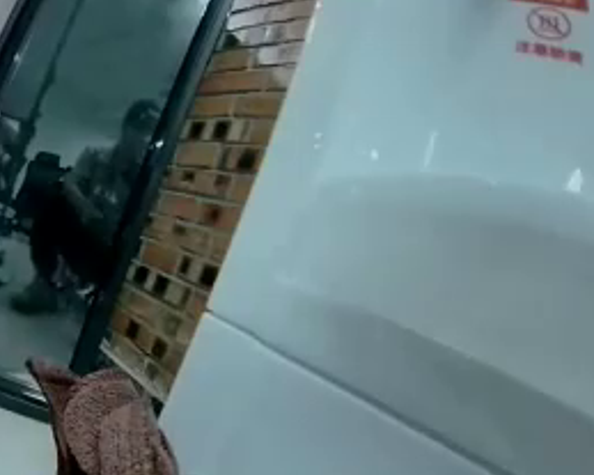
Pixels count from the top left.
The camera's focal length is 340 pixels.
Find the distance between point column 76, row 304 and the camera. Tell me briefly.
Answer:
Along the camera's viewing axis, point column 76, row 304 is 51cm out.
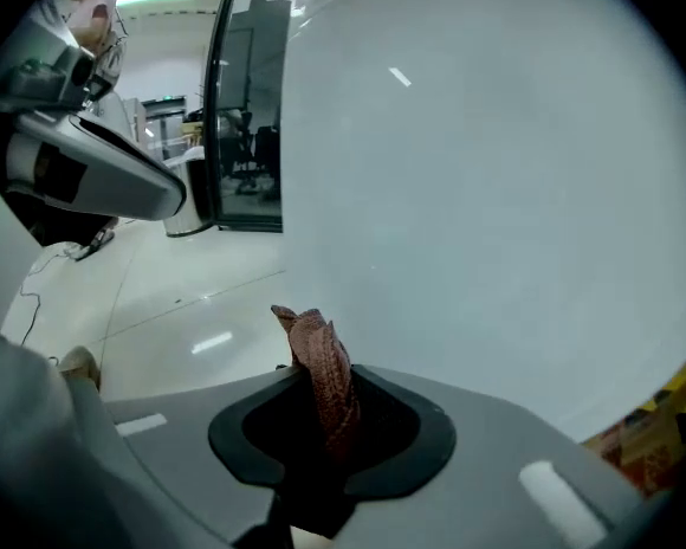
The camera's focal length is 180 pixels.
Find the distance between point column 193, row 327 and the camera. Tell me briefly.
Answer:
Along the camera's viewing axis, point column 193, row 327 is 27cm out.
